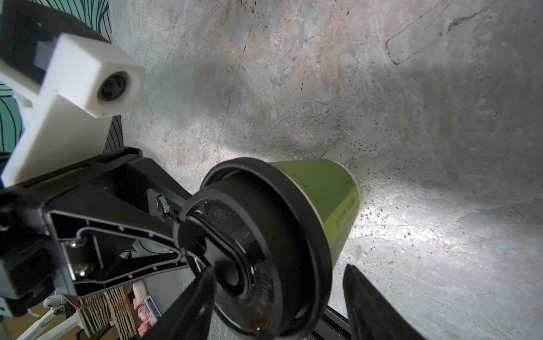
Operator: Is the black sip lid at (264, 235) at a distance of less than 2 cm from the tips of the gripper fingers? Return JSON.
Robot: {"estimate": false}
